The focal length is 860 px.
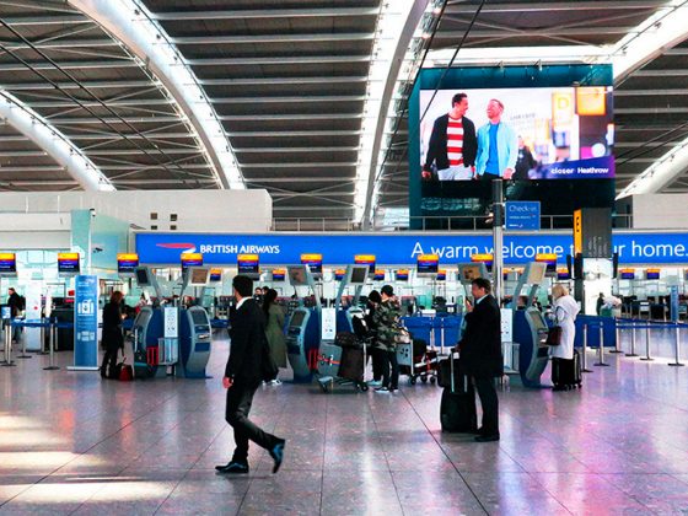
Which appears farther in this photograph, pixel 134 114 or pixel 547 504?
pixel 134 114

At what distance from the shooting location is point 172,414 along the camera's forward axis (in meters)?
9.29

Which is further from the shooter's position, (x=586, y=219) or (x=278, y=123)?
(x=278, y=123)

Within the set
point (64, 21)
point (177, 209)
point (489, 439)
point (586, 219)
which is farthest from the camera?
point (177, 209)

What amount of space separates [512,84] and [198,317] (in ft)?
77.6

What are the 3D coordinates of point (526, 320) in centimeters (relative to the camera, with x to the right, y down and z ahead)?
(259, 88, 1228)

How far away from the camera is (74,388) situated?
12.0 metres

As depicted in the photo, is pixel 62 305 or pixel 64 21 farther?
pixel 64 21

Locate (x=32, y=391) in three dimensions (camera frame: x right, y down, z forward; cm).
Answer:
(-424, 182, 1164)

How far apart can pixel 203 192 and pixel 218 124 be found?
914 centimetres

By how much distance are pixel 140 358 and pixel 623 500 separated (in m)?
9.54

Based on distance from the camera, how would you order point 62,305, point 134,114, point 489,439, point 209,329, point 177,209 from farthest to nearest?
1. point 134,114
2. point 177,209
3. point 62,305
4. point 209,329
5. point 489,439

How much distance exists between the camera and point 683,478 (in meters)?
6.03

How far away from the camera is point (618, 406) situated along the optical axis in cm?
1014

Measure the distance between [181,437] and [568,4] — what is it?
24.6m

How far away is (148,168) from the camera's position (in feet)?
166

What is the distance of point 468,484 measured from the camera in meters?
5.83

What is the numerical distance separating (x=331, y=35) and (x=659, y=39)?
38.5ft

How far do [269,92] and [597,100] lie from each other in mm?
13632

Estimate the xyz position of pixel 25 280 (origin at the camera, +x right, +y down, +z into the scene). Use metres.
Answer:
(-10.07, 0.72, 26.99)

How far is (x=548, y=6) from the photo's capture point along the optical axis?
28.5 metres

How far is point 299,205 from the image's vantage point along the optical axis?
58.6 m

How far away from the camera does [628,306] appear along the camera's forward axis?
118 feet
